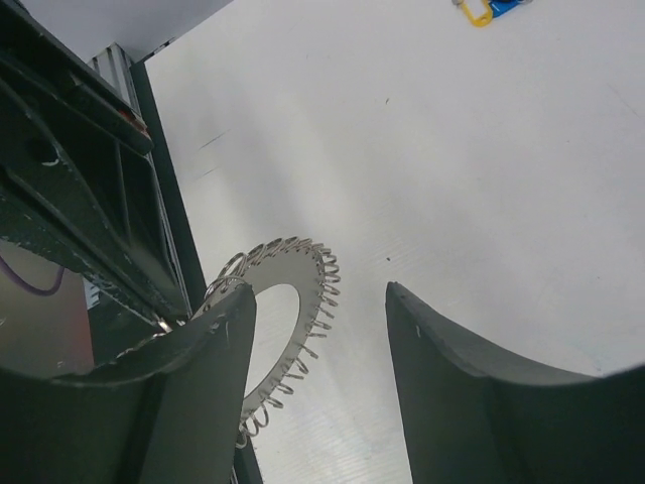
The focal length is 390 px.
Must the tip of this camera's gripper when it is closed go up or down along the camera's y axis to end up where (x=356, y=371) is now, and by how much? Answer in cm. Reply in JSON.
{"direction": "down", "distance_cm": 9.6}

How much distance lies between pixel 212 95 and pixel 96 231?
1.412 ft

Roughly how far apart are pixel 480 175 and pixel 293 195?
192mm

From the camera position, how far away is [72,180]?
13.3cm

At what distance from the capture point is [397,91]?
42.8 centimetres

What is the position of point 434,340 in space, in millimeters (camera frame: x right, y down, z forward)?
(26, 22, 92)

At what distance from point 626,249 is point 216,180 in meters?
0.417

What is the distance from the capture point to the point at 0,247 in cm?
57.3

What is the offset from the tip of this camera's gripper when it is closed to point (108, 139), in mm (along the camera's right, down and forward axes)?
(-89, -63, 15)

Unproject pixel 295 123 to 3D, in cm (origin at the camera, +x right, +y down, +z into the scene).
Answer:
(-3.3, -14.5, 46.1)

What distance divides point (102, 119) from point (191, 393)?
0.436 ft

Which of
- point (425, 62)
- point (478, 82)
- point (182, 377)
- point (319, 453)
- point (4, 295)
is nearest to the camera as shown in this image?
point (182, 377)

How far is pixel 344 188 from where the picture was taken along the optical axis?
1.365 ft

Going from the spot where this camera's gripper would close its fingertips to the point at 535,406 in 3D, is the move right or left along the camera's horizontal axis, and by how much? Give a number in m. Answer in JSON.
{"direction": "right", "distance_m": 0.027}

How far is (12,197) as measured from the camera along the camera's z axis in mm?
130

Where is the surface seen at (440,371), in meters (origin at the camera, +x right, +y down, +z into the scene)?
(0.025, 0.026, 0.083)

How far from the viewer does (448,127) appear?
397 millimetres

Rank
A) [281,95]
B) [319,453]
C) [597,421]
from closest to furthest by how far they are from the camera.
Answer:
[597,421] < [319,453] < [281,95]

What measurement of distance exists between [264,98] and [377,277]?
272 mm

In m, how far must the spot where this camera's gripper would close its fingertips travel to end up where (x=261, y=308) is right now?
0.271

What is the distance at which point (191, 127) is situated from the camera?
0.516 meters

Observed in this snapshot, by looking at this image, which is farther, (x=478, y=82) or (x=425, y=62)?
(x=425, y=62)

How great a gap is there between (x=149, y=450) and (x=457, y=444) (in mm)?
54

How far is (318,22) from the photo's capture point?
1.619 ft

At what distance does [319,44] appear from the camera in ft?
1.585

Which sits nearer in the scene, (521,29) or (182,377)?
(182,377)
